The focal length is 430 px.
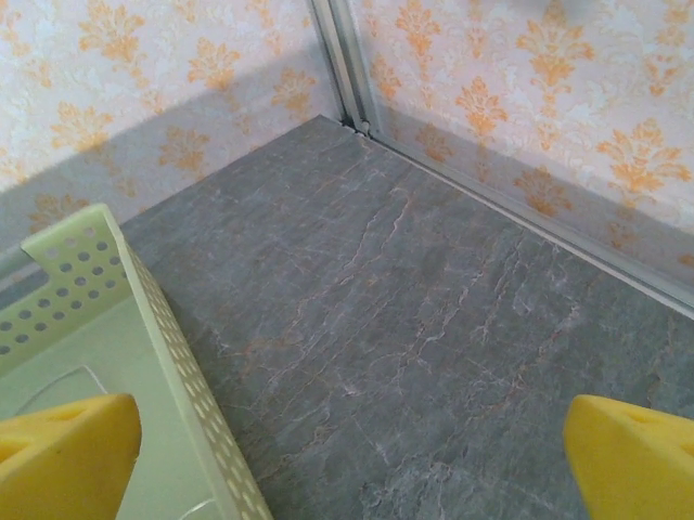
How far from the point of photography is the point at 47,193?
414 millimetres

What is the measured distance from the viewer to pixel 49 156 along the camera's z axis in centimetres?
40.1

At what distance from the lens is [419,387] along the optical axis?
0.783ft

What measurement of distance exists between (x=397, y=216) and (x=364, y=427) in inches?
6.86

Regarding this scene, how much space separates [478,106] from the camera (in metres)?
0.373

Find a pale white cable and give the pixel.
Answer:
(201,505)

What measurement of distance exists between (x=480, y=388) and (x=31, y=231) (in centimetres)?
44.8

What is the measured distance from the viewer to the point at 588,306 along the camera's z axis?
9.71 inches

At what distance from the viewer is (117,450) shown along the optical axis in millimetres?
86

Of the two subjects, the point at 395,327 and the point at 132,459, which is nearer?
the point at 132,459

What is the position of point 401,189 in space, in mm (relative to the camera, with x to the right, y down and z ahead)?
(44, -59, 372)

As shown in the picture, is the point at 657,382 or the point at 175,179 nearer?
the point at 657,382

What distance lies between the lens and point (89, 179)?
1.404 feet

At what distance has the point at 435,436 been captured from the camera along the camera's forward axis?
0.218m

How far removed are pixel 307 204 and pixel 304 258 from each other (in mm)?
72

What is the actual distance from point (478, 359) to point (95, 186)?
1.342 ft

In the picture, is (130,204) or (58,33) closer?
(58,33)

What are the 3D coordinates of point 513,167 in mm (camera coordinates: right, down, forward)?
(145, -80, 377)
